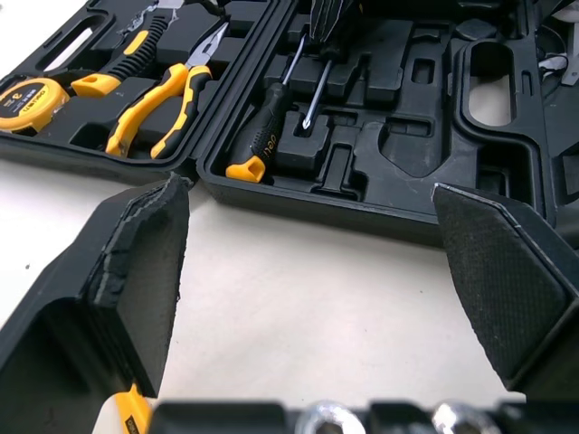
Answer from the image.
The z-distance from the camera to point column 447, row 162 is 19.7 centimetres.
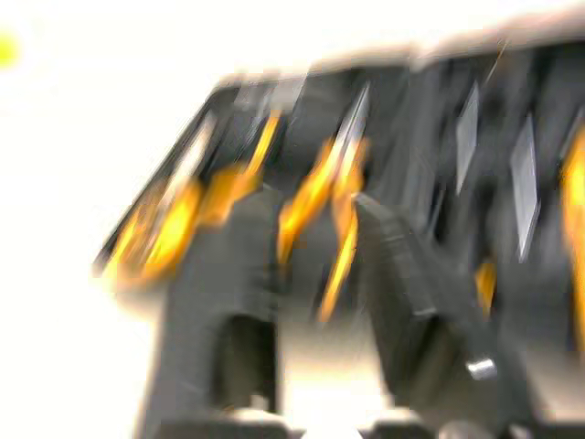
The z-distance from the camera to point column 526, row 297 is 15.3 centimetres.
